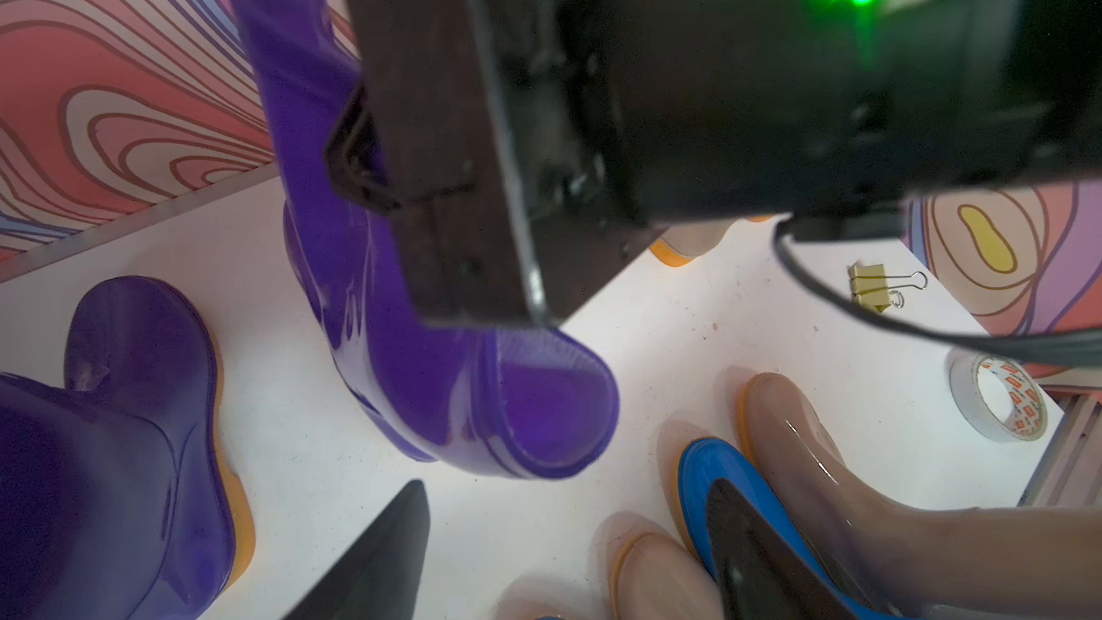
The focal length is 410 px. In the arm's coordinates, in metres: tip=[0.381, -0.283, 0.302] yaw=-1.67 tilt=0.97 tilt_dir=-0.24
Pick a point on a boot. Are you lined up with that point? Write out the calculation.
Boot: pixel (117, 524)
Going straight down, the gripper lands at: (500, 505)
Error right in the picture ≈ -0.192 m
Error up in the picture ≈ -0.007 m
Picture right, in the arm's axes = (cos(yaw), sin(yaw)) = (cos(-1.67), sin(-1.67)) = (-0.099, -0.995)
Picture up, in the arm's axes = (-sin(yaw), cos(yaw)) = (0.995, -0.099)
Move = error right × picture right + error up × picture up = -0.192 × (-0.099, -0.995) + (-0.007) × (0.995, -0.099) = (0.012, 0.192) m
New position = tip + move = (0.381, -0.283) + (0.012, 0.192) = (0.393, -0.091) m
Distance to move = √(0.012² + 0.192²) = 0.192 m
Lined up (within 0.02 m)? 0.192 ≥ 0.02, so no
